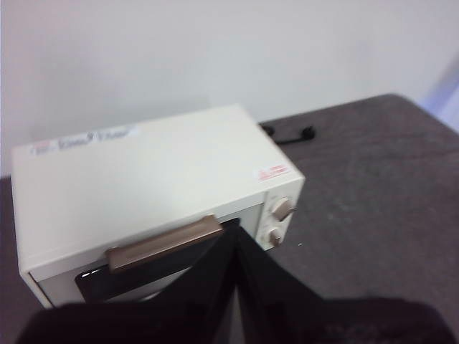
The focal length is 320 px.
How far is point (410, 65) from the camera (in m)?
1.05
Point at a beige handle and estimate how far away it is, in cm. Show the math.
Location: (166, 243)
Endpoints: (107, 262), (219, 223)
Apparent size = √((219 - 107)² + (262 - 223)²) = 119 px
Actual size ≈ 13.5 cm
Depth = focal length × actual size / apparent size = 320 × 13.5 / 119 = 36.3 cm
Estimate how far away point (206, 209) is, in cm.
40.8
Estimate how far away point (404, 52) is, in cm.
99.2
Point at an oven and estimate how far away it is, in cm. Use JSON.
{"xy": [158, 187], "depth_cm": 42.4}
